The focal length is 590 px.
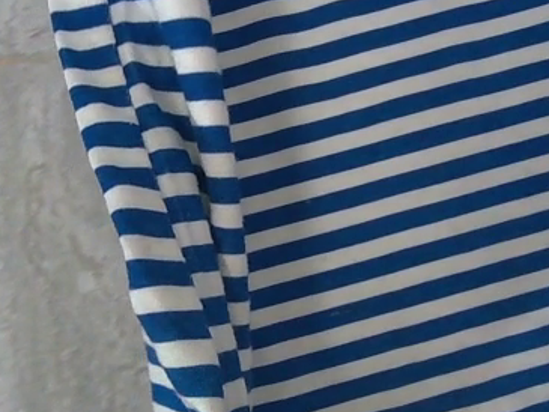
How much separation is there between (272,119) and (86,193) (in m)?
0.050

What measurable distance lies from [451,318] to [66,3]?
0.395ft

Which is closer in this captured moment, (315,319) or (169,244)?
(169,244)

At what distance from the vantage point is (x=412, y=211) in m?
0.151

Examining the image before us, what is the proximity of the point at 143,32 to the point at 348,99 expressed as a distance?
5.3 cm

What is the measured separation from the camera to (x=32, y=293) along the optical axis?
142 millimetres

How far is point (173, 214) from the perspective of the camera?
12.5 centimetres

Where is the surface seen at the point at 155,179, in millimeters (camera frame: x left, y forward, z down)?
(26, 127, -6)

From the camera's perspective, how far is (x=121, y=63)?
0.440 ft

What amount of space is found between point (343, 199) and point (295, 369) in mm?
44

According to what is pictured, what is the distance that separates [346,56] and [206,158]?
1.90 inches

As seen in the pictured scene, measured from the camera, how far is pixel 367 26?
0.502 ft

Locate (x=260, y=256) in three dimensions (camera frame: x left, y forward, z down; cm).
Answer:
(0.4, 14.5, 1.3)

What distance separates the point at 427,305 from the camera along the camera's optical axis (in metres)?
0.150

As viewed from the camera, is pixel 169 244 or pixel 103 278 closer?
pixel 169 244

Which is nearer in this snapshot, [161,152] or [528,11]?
[161,152]

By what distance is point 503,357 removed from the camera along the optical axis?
15.2 centimetres

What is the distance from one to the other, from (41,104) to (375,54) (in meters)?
0.085

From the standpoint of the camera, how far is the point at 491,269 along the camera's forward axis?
15.3cm

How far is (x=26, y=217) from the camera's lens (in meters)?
0.143

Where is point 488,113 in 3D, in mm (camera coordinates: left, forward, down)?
(-53, 156, -23)
